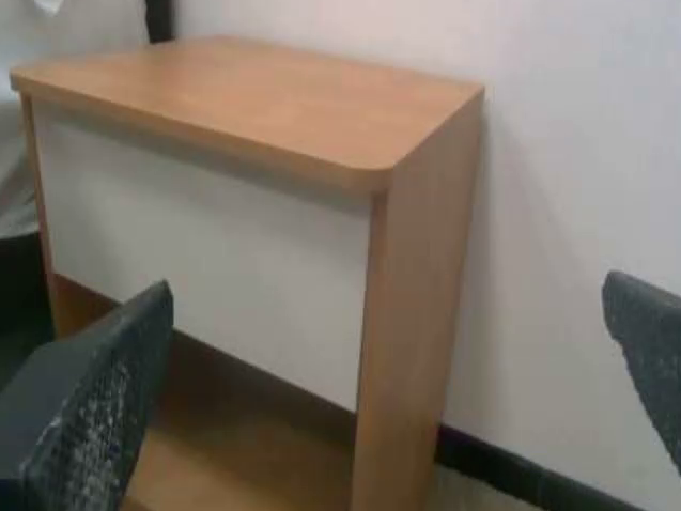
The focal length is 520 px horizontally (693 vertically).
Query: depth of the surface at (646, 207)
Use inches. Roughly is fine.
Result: 24 inches.
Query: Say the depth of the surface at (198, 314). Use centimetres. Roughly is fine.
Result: 49 centimetres.
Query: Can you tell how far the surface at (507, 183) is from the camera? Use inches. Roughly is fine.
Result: 26 inches.
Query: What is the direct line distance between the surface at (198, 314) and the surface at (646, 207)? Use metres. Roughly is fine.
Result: 0.52 metres.
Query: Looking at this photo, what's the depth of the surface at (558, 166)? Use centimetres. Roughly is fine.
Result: 63 centimetres.
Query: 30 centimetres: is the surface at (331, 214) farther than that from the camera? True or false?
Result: True.
